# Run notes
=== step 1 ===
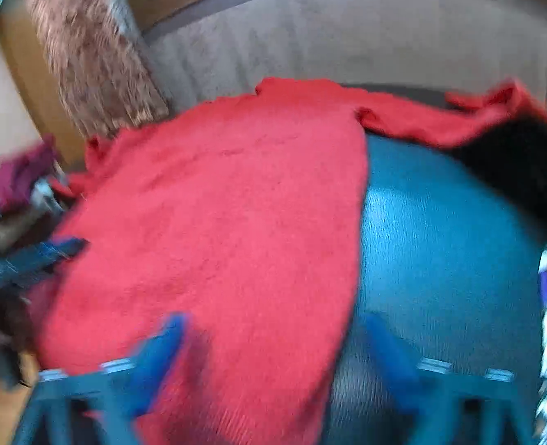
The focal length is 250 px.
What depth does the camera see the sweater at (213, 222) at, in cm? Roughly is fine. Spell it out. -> Eighteen centimetres
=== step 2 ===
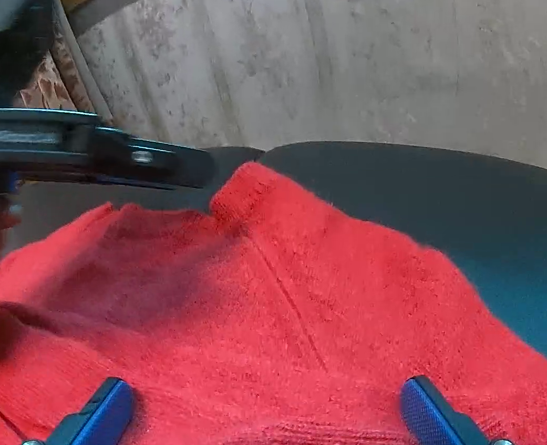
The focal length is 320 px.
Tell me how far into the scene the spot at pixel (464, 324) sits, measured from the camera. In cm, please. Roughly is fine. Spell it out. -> Twelve centimetres
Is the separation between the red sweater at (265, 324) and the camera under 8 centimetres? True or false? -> False
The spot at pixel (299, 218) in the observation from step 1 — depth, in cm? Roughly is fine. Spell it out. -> Seventeen centimetres
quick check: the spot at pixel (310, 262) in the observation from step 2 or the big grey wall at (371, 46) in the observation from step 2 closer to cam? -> The spot at pixel (310, 262) in the observation from step 2
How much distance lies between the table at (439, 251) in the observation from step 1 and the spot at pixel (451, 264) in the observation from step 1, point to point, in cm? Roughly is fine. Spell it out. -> One centimetre
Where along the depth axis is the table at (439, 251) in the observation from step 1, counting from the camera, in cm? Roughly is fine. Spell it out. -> Thirteen centimetres
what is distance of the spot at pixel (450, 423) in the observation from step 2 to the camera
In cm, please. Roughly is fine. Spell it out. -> Seven centimetres
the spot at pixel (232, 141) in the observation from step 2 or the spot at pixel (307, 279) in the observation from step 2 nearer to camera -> The spot at pixel (307, 279) in the observation from step 2
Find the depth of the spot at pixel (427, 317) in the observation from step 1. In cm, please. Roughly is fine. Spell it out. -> Eleven centimetres
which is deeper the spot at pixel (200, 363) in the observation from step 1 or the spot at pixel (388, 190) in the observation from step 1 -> The spot at pixel (388, 190) in the observation from step 1
